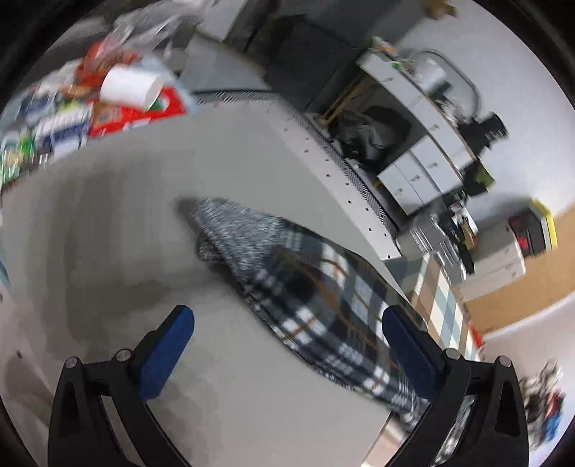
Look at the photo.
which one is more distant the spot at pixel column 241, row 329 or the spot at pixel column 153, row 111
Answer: The spot at pixel column 153, row 111
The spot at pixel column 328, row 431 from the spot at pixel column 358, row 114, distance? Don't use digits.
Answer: One thousand six hundred thirty-seven millimetres
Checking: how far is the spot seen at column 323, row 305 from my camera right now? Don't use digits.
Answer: One hundred thirty-eight millimetres
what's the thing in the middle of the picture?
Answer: It's a bunched-up dark plaid cloth.
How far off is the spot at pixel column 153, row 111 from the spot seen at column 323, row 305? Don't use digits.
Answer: Three hundred ninety-nine millimetres
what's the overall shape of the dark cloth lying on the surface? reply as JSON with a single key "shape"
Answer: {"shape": "long crumpled strip"}
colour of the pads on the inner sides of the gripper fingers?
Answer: dark blue
